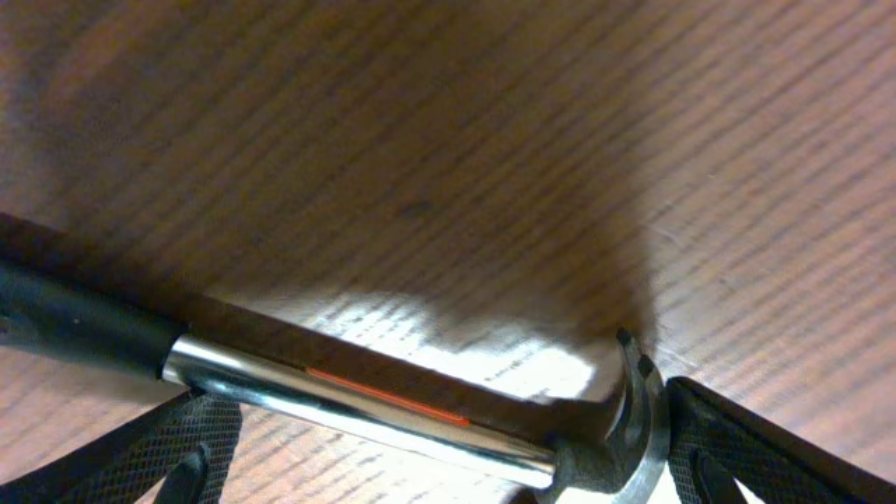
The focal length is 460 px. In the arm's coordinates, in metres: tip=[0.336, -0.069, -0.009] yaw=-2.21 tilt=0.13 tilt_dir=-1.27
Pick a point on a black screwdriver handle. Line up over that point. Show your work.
Black screwdriver handle: at (66, 322)
Going straight down, the gripper lands at: (442, 416)
Gap right in the image ≈ -0.067 m
Gap up in the image ≈ 0.025 m
Image right, in the arm's axes = (cos(yaw), sin(yaw)) = (cos(-2.21), sin(-2.21)) = (-0.597, -0.803)
Image up, in the arm's axes = (-sin(yaw), cos(yaw)) = (0.803, -0.597)
Move = gap right × image right + gap up × image up = -0.067 × (-0.597, -0.803) + 0.025 × (0.803, -0.597) = (0.060, 0.039) m
New position = tip + move = (0.336, -0.069) + (0.060, 0.039) = (0.396, -0.030) m
Length of the move = √(0.060² + 0.039²) = 0.072 m
Lined up to begin with (within 0.02 m)? 0.072 ≥ 0.02, so no
